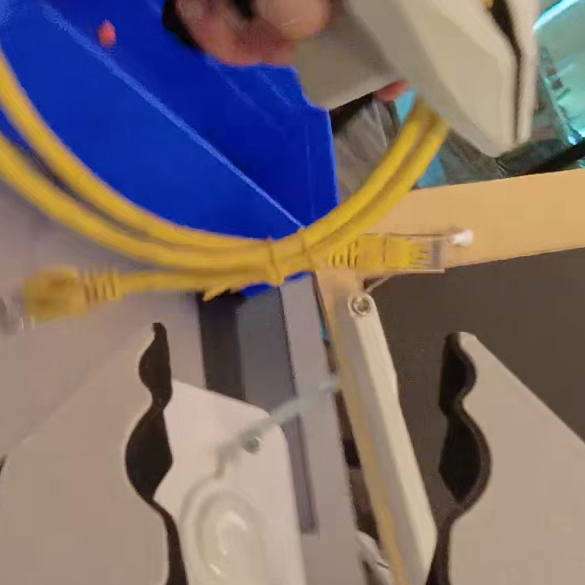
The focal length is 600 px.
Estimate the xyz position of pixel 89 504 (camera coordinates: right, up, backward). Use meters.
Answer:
(-0.028, -0.030, -0.081)

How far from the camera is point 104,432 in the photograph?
0.096 metres

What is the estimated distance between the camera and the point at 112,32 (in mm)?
563

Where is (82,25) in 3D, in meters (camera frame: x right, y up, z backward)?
(-0.174, 0.213, -0.557)

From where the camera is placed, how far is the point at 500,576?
69mm

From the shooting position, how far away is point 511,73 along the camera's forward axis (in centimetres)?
16.2

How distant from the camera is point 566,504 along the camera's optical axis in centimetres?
8.0

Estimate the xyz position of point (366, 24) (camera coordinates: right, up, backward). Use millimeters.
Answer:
(19, 63, -161)

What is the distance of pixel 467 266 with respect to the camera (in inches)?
14.19

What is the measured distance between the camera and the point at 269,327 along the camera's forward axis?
1.904ft

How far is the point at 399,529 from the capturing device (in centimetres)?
27.8

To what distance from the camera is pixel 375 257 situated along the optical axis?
202 millimetres
